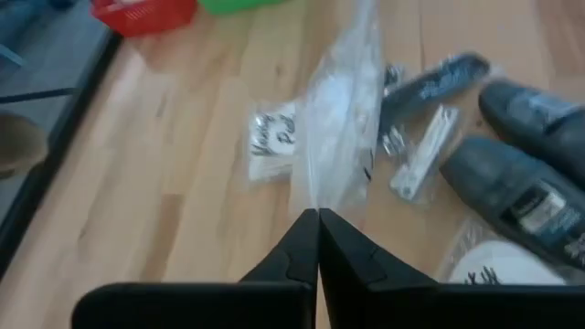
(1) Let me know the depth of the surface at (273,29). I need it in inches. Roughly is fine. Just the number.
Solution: 14
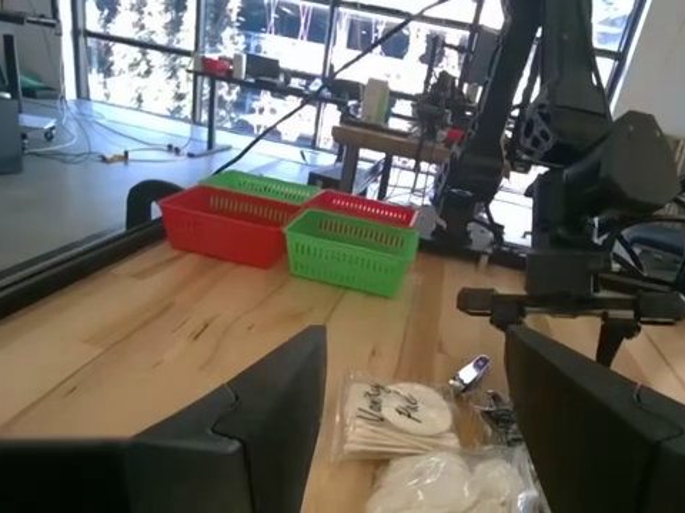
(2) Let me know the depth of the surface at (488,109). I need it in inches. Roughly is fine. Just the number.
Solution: 24
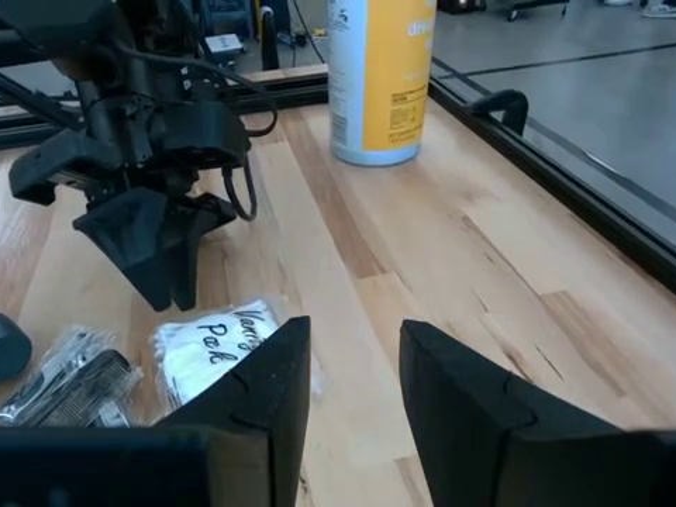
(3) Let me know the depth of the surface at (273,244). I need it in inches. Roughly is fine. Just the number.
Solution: 16
